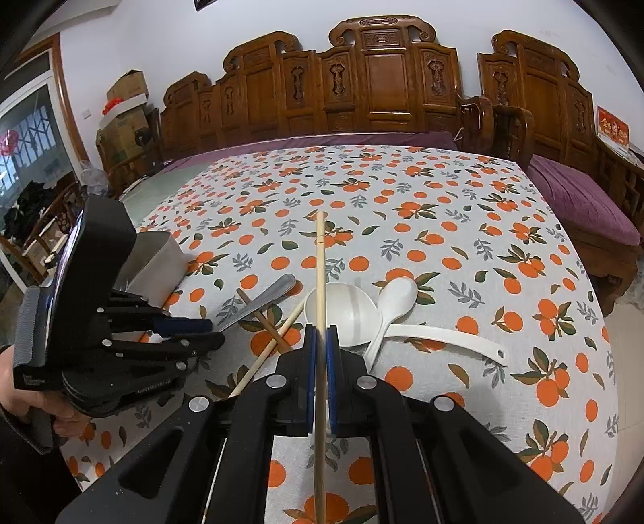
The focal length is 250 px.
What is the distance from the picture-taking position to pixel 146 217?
19.33 inches

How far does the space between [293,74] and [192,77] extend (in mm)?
838

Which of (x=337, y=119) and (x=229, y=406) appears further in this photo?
(x=337, y=119)

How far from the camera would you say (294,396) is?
0.242 ft

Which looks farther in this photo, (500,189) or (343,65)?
(343,65)

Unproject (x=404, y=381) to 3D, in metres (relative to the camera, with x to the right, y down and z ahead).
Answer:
(0.061, 0.079, 0.160)

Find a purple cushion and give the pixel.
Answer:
(584, 202)

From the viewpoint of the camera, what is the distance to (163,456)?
0.141 ft

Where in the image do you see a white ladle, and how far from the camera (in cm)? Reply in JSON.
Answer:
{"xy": [342, 315], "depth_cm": 19.2}

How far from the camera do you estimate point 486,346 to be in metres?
0.149

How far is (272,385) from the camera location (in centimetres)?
7.5

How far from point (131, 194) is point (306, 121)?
919 mm

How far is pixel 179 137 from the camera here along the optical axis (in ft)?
4.839

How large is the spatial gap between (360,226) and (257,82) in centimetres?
136.5

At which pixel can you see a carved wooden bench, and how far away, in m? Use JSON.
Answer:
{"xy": [362, 81], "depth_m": 0.919}

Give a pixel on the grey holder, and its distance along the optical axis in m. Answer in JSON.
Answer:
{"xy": [157, 262], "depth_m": 0.245}

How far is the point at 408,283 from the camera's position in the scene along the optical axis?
0.684 ft

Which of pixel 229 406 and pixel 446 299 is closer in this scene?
pixel 229 406

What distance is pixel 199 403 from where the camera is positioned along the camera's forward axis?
6.3cm

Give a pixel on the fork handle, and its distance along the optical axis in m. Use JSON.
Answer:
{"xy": [260, 300], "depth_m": 0.239}

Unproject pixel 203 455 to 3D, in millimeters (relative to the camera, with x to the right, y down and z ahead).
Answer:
(-32, 50, 48)

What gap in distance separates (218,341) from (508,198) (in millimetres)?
446

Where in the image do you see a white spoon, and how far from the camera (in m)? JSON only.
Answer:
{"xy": [397, 298], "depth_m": 0.197}
